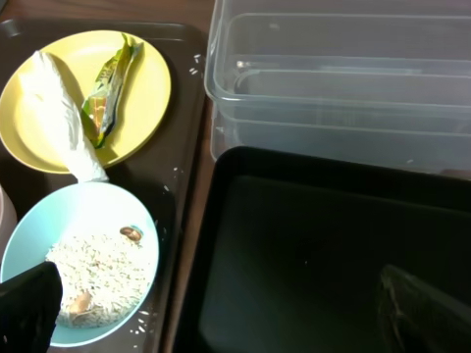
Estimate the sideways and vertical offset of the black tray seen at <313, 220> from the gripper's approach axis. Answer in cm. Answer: 8.7 cm right and 8.3 cm down
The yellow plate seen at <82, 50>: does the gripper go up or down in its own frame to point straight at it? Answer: up
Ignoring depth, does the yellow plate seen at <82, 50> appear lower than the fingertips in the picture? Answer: no
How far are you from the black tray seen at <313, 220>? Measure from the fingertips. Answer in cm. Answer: 20.8 cm
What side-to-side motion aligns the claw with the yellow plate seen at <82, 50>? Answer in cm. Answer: 15.7 cm left
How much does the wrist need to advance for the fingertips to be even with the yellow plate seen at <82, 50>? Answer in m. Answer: 0.328 m
